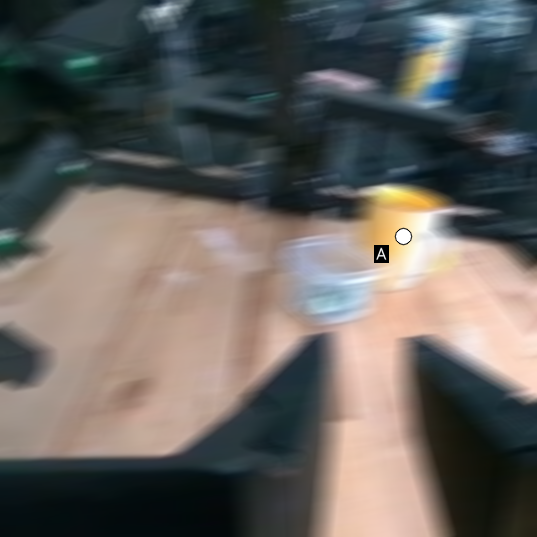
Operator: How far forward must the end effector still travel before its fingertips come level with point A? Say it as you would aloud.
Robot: three hundred ninety-four millimetres
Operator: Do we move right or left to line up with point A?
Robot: right
